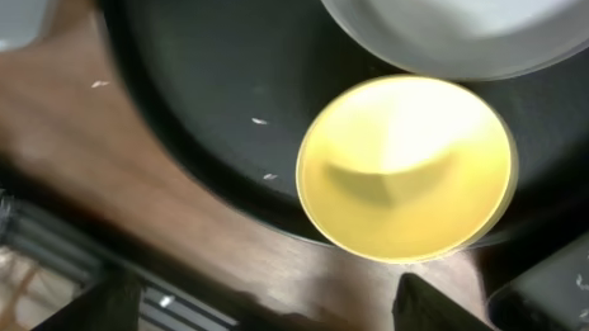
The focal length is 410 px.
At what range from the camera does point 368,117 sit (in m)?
0.26

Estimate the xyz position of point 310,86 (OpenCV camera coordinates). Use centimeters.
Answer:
(1.0, -5.2, 27.0)

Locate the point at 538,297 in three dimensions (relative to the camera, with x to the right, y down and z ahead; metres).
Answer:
(0.191, 0.103, 0.342)

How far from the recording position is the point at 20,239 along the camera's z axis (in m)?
0.33

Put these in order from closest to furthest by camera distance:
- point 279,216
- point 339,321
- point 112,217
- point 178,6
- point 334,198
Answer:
point 178,6 < point 334,198 < point 279,216 < point 112,217 < point 339,321

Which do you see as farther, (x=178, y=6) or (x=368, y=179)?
(x=368, y=179)

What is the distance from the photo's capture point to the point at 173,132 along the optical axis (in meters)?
0.28

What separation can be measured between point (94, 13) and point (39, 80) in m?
0.08

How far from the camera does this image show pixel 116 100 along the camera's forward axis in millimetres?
284

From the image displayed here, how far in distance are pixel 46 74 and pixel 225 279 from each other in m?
0.22

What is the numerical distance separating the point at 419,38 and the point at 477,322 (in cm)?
20.7

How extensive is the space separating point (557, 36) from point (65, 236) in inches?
14.48

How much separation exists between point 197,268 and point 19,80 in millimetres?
202

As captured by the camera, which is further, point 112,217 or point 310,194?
point 112,217

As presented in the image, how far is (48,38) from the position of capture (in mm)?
265

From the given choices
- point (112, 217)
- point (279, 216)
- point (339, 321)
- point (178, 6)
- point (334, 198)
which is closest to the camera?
point (178, 6)

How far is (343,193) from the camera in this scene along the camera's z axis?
28.7 centimetres

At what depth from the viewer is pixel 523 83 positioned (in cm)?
26.2

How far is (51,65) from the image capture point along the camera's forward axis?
0.27 metres

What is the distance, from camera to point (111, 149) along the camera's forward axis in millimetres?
303

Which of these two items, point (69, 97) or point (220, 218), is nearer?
point (69, 97)

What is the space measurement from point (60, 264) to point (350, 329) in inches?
10.09

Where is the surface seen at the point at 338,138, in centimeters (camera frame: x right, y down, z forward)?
(2.7, -1.7, 26.3)
